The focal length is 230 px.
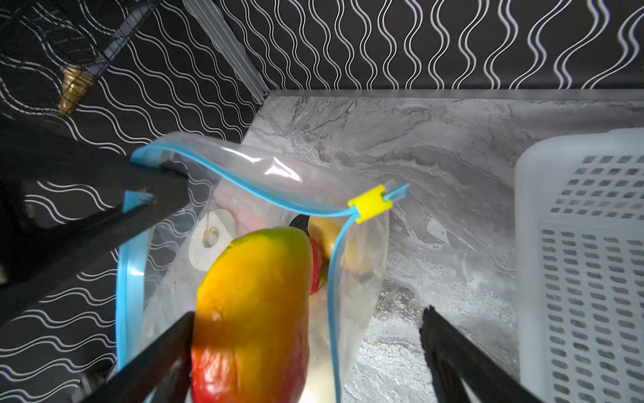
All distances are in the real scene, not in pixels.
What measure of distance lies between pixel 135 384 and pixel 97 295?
558 millimetres

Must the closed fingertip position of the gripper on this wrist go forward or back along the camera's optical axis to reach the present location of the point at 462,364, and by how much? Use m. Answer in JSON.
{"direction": "back", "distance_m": 0.022}

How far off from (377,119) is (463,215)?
21.9 cm

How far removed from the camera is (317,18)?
1.392ft

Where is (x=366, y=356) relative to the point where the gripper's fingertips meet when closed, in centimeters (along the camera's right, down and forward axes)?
(7.2, 13.9, 18.8)

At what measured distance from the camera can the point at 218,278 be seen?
0.09m

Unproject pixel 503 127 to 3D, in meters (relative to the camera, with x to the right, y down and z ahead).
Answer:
(0.283, -0.093, 0.328)

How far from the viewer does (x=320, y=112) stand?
0.50 metres

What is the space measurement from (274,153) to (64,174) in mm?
421

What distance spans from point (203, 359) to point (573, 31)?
49.4 centimetres

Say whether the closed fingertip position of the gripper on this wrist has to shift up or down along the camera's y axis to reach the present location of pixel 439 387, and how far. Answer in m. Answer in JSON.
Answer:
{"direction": "down", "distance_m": 0.017}

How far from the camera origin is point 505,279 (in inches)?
10.16

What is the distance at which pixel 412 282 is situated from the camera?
0.968 ft

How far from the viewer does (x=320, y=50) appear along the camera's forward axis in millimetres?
478

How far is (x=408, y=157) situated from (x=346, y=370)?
0.30 m

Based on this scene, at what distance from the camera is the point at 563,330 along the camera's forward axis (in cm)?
22.2

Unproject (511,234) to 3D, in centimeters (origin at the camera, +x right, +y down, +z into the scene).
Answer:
(24.4, 4.4, 27.3)

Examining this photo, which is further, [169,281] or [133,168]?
[169,281]

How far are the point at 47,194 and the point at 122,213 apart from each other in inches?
16.92

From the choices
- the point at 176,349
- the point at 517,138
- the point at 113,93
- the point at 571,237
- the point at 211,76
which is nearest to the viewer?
the point at 176,349

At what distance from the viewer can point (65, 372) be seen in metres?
0.43

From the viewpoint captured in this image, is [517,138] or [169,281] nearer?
[517,138]

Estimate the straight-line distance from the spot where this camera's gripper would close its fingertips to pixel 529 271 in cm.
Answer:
18.9

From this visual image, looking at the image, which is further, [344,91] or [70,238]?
[344,91]

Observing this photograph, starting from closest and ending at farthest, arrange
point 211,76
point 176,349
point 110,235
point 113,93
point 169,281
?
1. point 176,349
2. point 110,235
3. point 113,93
4. point 169,281
5. point 211,76

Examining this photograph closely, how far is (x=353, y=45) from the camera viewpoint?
43.6cm

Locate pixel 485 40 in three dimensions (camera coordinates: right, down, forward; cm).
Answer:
(26.2, -21.6, 33.5)
